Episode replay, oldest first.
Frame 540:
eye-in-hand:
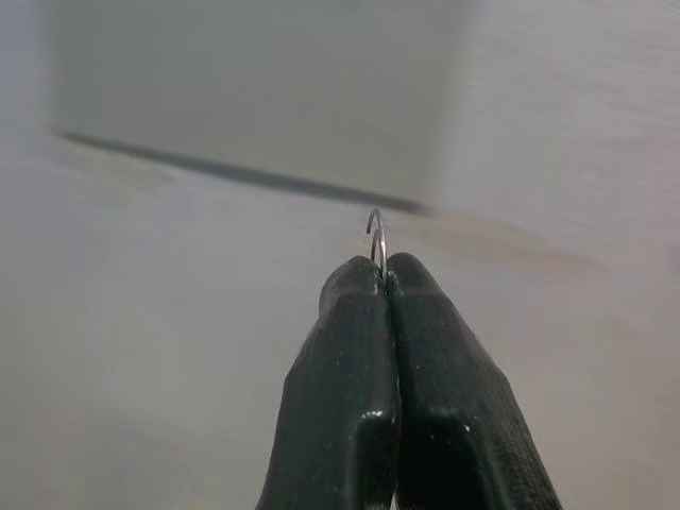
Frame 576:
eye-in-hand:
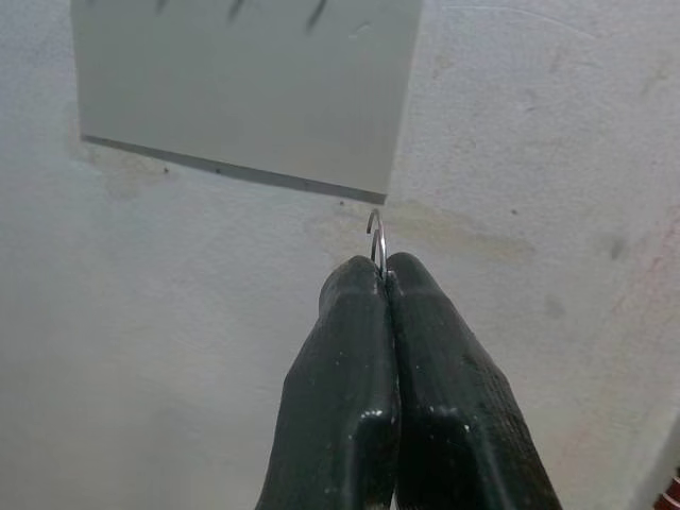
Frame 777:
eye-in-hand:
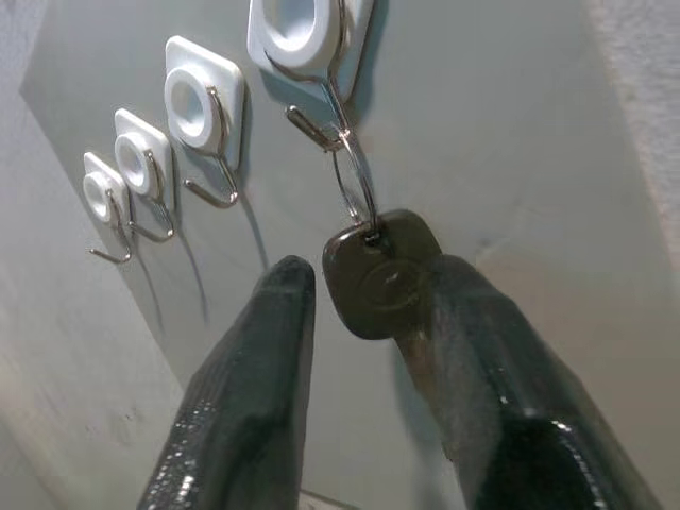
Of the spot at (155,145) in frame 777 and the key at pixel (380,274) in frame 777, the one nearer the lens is the key at pixel (380,274) in frame 777.
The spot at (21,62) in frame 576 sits 38.7 cm from the camera.
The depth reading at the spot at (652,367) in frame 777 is 9.4 cm.
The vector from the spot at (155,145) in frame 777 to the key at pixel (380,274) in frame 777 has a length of 12.3 cm.
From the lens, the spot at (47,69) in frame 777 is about 22.5 cm away.
